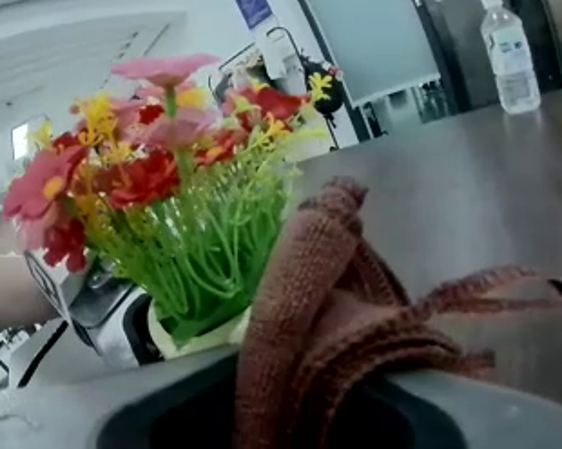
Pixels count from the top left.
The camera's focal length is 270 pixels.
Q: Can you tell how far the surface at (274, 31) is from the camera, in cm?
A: 193.9 cm or so.
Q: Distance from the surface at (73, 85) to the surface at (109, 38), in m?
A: My estimate is 1.050 m.
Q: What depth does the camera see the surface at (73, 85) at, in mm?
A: 2954 mm, roughly.
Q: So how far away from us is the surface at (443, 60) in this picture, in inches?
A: 69.9 in or so.
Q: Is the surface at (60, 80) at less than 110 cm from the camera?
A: No.
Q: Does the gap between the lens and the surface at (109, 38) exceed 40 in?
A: Yes.
